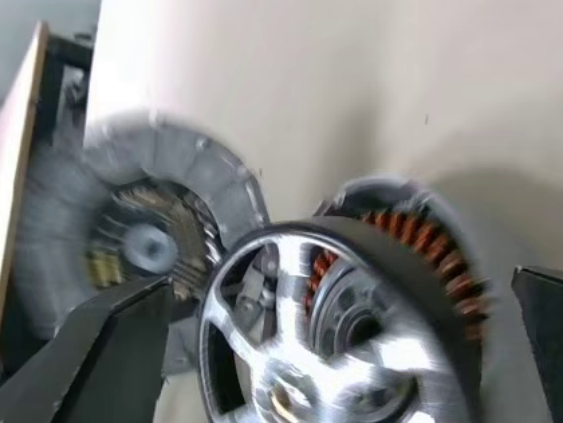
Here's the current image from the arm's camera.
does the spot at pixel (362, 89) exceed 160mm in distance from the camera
Yes
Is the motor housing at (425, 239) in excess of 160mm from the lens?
No
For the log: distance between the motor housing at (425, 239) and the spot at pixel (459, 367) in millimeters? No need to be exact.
Estimated: 31mm.
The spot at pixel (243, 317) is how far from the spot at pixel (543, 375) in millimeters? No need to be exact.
That's roughly 68mm.
